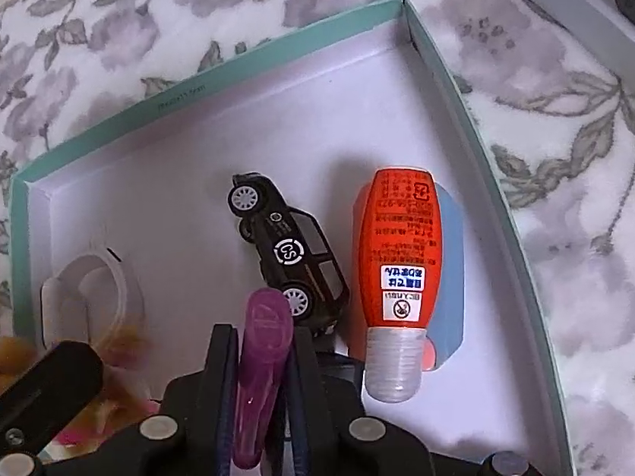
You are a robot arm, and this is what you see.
If you number the objects in this photo along a horizontal line so that the black toy car located at [298, 265] gets a smaller number than the orange tube located at [399, 248], do you start counting from the right or left?
Answer: Left
If you nudge a selection box from the orange tube located at [399, 248] to the black toy car located at [298, 265] on this image using arrow keys, do you press left or right?
Answer: Left
